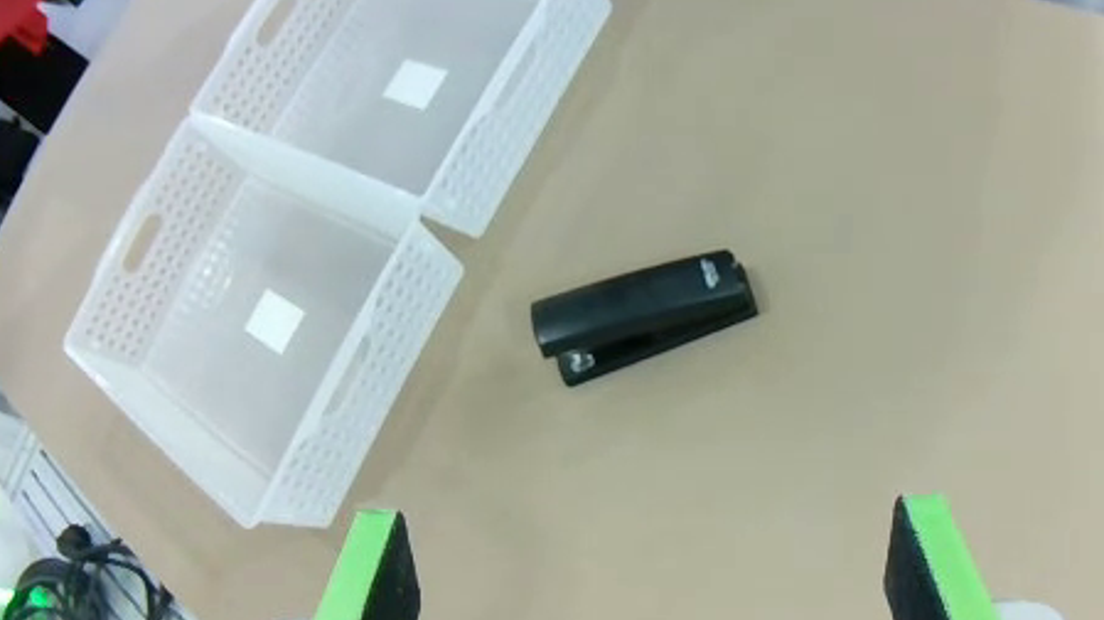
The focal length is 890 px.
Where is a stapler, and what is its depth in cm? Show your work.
Location: (642, 316)
Edges: (541, 348), (749, 279)
Size in the image = sqrt((749 - 541)^2 + (348 - 279)^2) = 219 px
True size ≈ 11.5 cm
Depth = focal length * true size / size in the image = 890 * 11.5 / 219 = 46.7 cm
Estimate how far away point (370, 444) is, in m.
0.544
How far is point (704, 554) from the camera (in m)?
0.446
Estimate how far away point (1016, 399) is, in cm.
41.7
